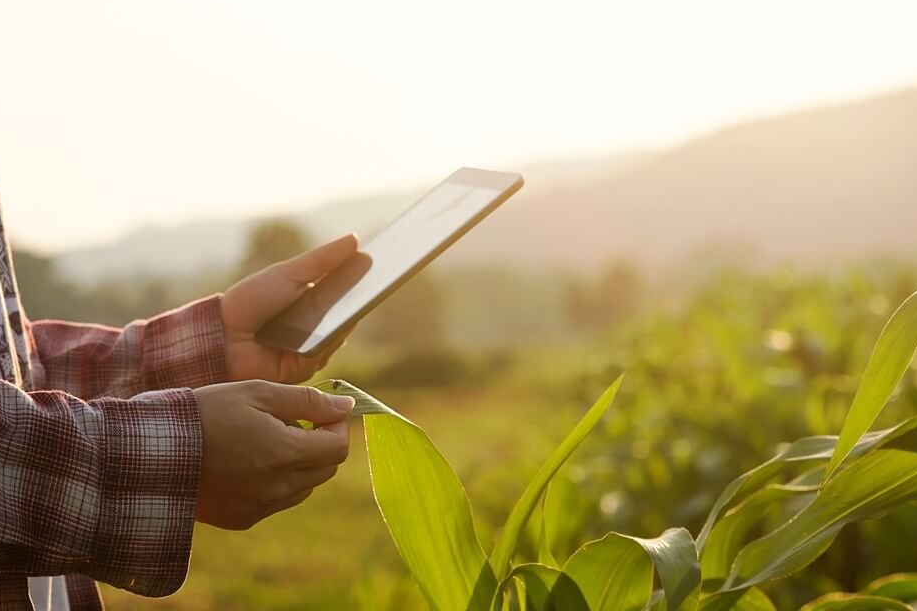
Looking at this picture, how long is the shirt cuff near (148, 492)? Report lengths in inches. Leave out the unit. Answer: 4.5
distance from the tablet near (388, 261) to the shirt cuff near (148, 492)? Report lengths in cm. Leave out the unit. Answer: 30.2
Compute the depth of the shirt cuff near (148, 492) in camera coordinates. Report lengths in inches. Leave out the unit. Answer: 36.2
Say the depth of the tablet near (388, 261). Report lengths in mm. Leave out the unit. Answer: 1159
